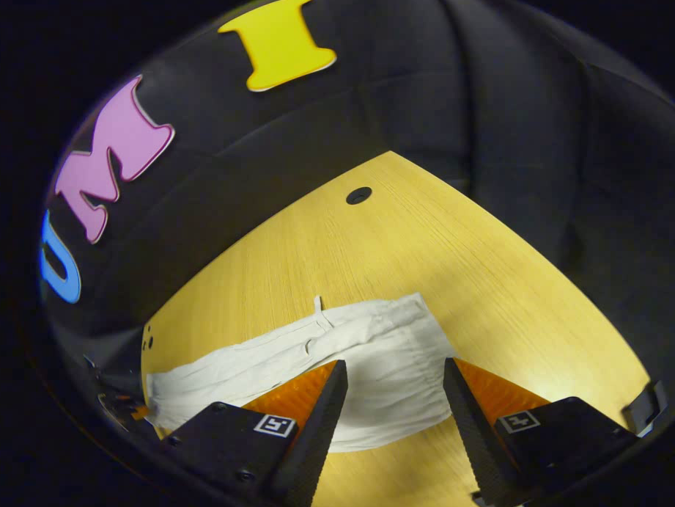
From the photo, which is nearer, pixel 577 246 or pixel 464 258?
pixel 464 258

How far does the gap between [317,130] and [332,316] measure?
0.379 metres

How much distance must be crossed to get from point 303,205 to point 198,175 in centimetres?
25.9

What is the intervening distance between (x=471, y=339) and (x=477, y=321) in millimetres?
24

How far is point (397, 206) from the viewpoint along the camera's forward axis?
38.9 cm

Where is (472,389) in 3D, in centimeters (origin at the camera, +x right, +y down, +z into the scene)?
(6.2, 7.7, 8.3)

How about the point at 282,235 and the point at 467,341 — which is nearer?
the point at 467,341

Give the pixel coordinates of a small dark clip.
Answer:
(644, 407)

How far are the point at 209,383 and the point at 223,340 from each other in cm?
9.9

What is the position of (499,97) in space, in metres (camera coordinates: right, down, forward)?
(0.347, -0.437, 0.339)

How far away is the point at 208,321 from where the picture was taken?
0.442m

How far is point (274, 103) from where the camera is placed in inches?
12.98

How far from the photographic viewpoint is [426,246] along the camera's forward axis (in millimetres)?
305

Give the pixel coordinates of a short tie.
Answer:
(318,304)

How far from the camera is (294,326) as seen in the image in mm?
309

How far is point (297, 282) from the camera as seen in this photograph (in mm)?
376

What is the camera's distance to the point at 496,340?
0.579ft

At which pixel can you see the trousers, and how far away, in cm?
(271,363), 28.0 cm

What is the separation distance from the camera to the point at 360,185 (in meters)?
0.477

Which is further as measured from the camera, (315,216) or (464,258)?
(315,216)
